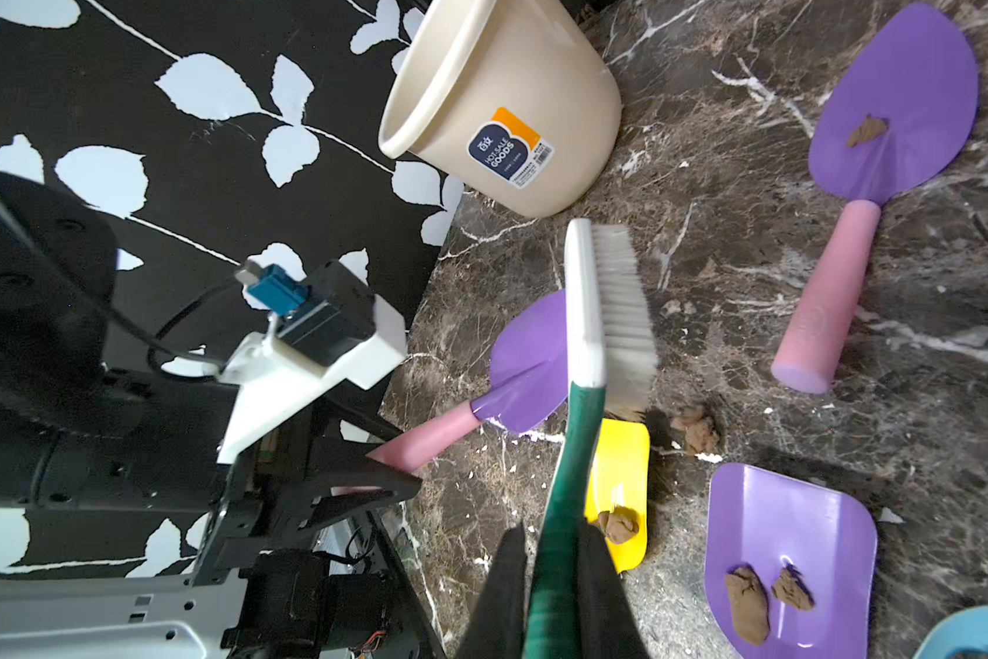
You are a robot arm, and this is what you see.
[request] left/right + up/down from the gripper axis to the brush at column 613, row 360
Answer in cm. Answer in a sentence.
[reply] To center the brush at column 613, row 360 on the tool axis, the gripper moves 1.8cm right and 2.8cm up.
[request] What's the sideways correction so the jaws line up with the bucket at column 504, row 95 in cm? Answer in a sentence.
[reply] I'd say 3.8cm left.
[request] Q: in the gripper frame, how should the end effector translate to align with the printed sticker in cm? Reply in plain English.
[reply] 3.8cm left and 5.7cm up to line up with the printed sticker.
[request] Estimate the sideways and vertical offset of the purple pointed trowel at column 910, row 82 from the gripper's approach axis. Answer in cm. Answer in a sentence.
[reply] The in-plane displacement from the gripper axis to the purple pointed trowel at column 910, row 82 amounts to 19.8cm right and 10.0cm up.
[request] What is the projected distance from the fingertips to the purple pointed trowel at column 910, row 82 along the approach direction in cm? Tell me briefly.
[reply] 18.7cm or so.
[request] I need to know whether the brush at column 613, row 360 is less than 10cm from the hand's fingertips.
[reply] Yes
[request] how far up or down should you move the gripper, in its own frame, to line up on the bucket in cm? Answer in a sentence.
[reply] Offset is 9.6cm up.
